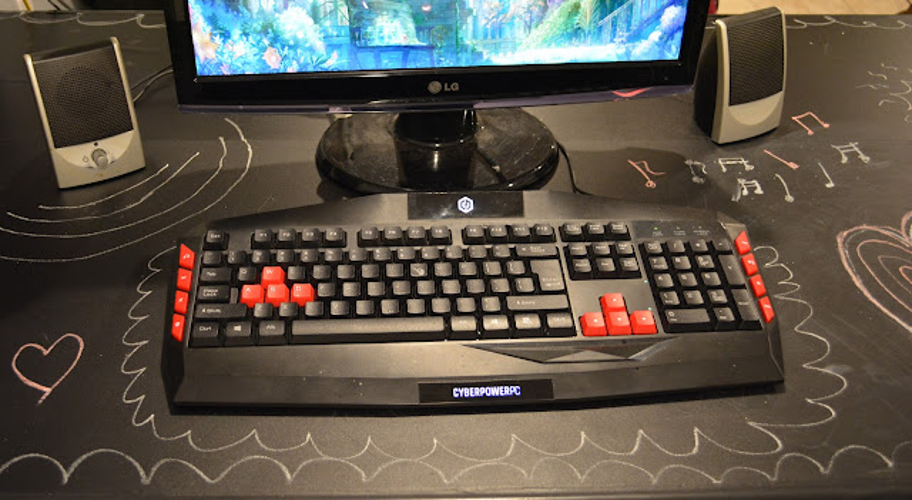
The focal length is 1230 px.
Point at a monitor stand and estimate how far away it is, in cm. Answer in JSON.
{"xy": [439, 151], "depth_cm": 114.0}
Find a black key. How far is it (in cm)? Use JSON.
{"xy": [368, 329], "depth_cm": 95.1}
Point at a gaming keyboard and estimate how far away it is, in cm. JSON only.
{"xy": [466, 302], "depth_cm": 96.2}
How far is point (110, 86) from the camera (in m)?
1.125
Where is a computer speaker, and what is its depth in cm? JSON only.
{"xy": [86, 113], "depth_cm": 111.8}
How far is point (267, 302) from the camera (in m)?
0.965
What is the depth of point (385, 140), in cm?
115.3
